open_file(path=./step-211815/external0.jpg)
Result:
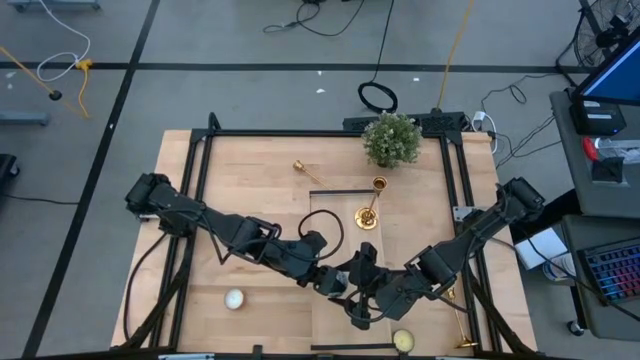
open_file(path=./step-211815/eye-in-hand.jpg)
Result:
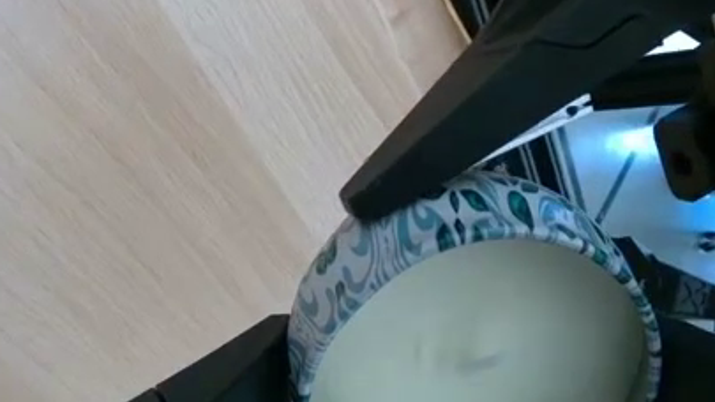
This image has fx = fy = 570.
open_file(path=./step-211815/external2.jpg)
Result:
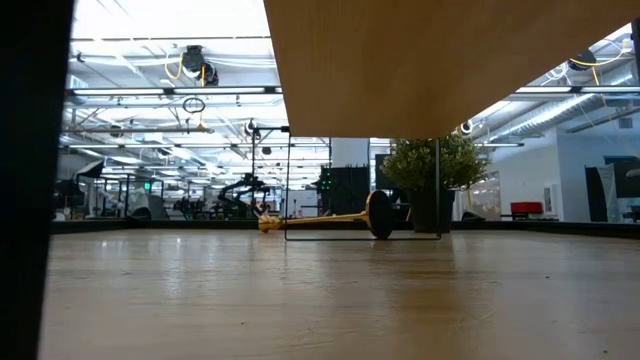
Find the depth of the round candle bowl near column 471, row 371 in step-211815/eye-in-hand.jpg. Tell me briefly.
Estimated at 93 millimeters.
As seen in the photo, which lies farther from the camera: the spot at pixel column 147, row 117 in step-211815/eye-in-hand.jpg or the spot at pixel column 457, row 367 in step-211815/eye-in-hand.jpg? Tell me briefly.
The spot at pixel column 147, row 117 in step-211815/eye-in-hand.jpg, I'd say.
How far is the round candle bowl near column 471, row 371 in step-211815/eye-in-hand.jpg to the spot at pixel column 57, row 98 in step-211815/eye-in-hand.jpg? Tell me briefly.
Best guess: 125 millimeters.
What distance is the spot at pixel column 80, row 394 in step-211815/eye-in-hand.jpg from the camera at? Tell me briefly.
Maybe 158 millimeters.
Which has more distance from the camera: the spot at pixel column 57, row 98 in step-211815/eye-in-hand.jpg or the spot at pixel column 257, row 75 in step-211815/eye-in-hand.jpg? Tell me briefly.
The more distant is the spot at pixel column 257, row 75 in step-211815/eye-in-hand.jpg.
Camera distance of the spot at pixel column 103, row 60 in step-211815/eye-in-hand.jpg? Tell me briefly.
The spot at pixel column 103, row 60 in step-211815/eye-in-hand.jpg sits about 161 millimeters away.
